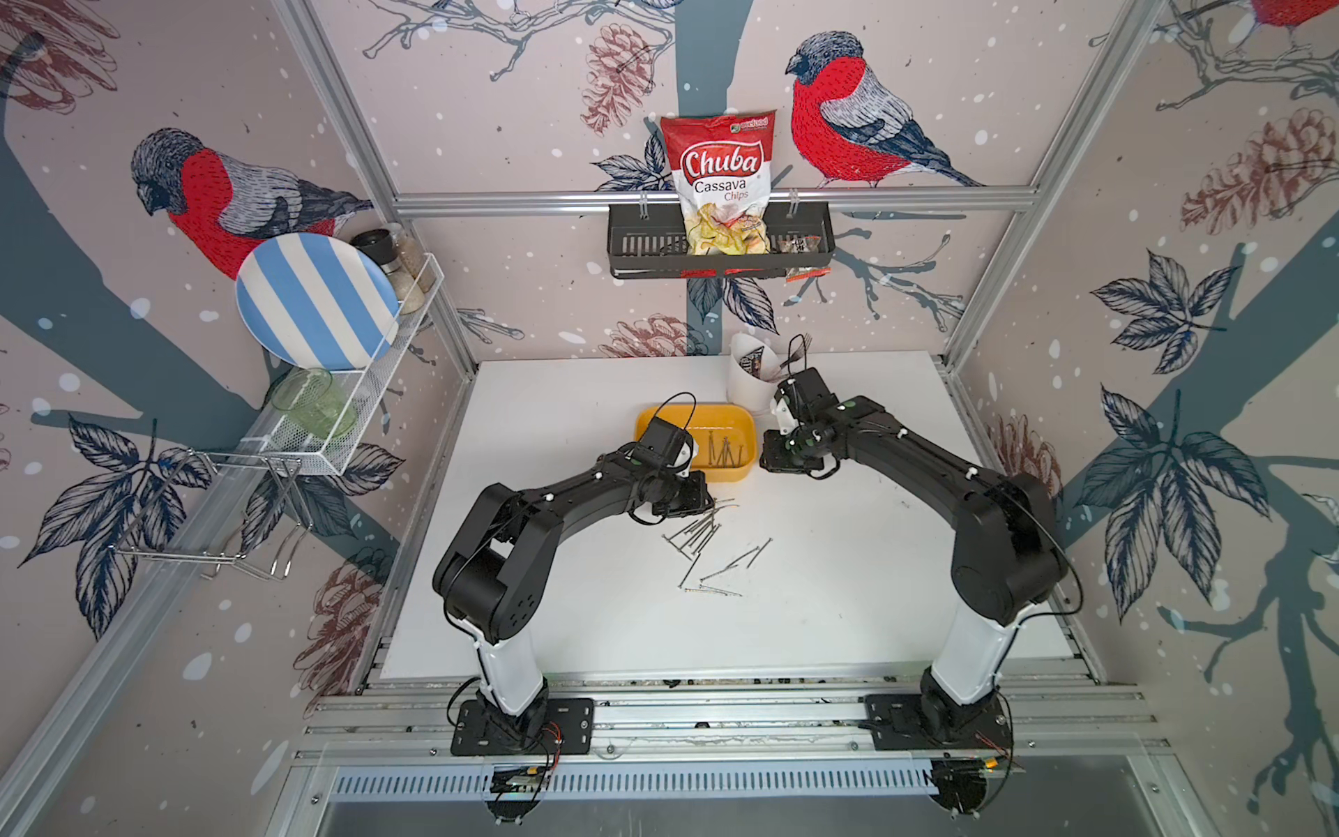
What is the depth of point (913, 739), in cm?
73.1
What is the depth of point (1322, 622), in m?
0.556
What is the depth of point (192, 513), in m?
0.580
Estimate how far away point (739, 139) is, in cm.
80.1
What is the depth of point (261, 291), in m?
0.691
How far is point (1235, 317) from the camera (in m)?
0.630
